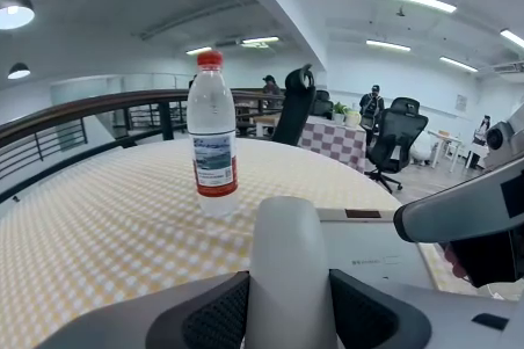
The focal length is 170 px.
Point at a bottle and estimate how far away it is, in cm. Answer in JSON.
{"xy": [211, 111], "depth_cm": 19.0}
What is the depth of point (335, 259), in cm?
12.5
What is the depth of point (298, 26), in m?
2.207
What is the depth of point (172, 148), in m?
0.547
